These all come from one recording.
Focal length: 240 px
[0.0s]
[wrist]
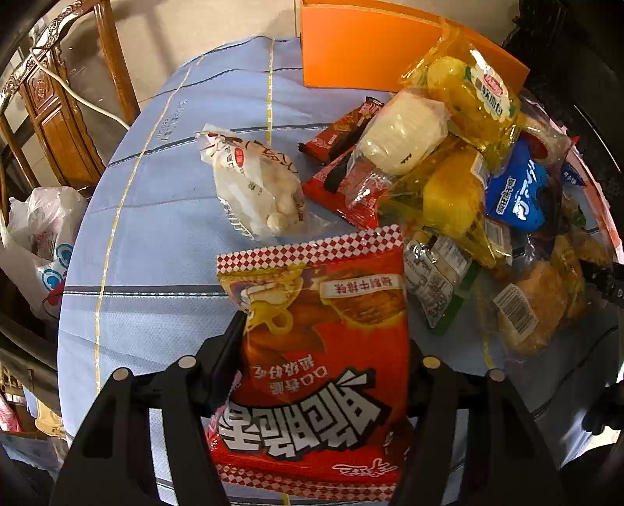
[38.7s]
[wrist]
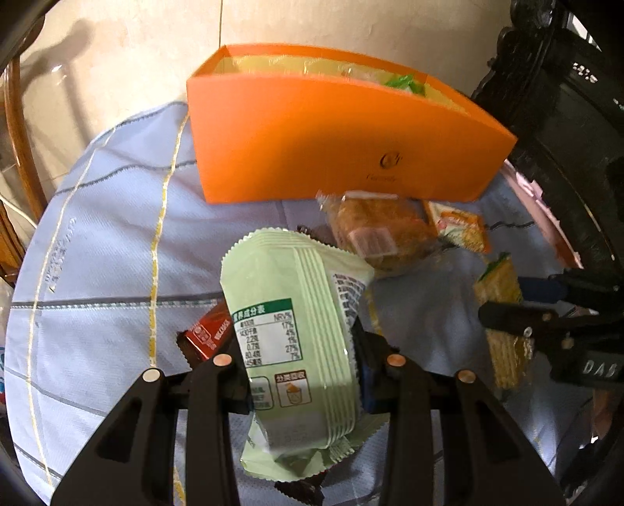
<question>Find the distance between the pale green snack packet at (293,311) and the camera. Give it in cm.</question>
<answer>8</answer>
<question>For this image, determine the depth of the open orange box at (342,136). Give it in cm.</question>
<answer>16</answer>
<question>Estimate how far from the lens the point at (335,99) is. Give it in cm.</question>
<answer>13</answer>
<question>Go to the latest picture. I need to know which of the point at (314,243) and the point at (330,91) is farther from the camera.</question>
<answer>point at (330,91)</answer>
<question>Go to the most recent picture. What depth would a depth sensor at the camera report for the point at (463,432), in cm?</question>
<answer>4</answer>
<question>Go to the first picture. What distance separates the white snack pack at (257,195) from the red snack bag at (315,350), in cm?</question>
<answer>10</answer>
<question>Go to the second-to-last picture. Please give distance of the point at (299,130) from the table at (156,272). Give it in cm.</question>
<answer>18</answer>
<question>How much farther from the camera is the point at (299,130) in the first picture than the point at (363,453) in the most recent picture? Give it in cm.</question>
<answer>10</answer>
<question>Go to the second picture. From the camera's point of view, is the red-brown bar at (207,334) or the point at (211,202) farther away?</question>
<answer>point at (211,202)</answer>
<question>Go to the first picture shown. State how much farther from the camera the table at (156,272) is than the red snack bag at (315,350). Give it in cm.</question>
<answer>9</answer>
